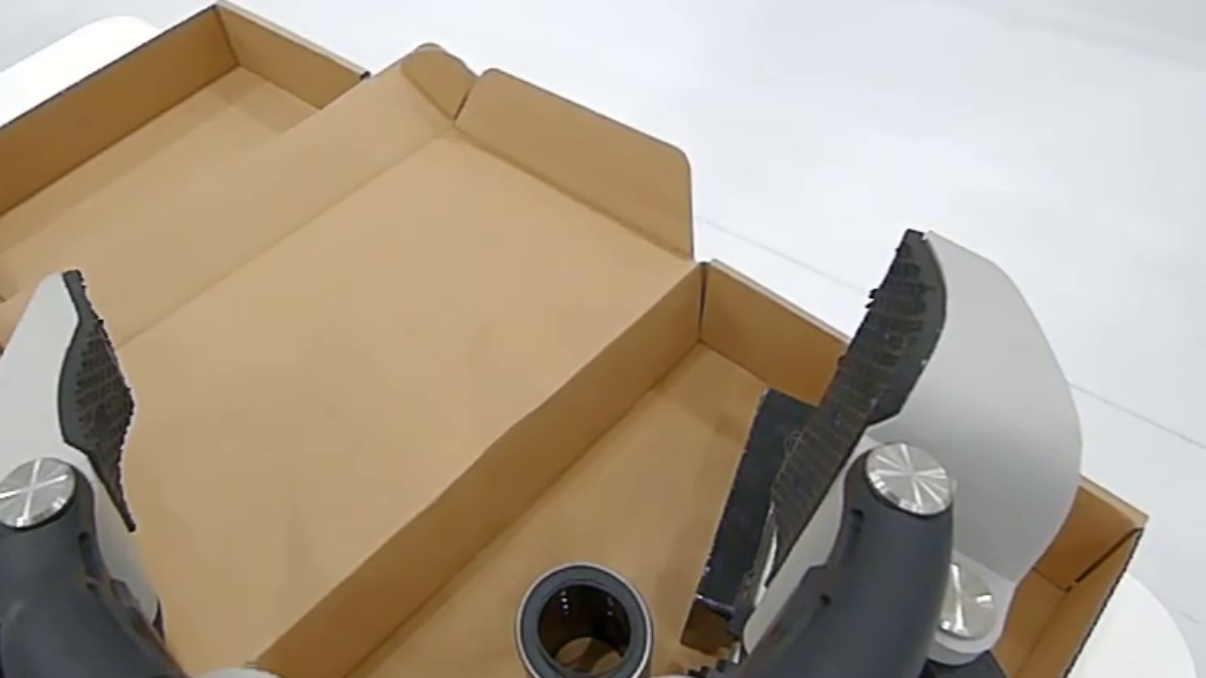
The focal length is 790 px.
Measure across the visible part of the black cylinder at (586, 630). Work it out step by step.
Actual size ≈ 4.9 cm
Endpoints: (523, 662), (644, 602)
Apparent size = √((644 - 523)² + (662 - 602)²) = 135 px
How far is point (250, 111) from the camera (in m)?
0.666
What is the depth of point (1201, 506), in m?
0.920
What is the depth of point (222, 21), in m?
0.678
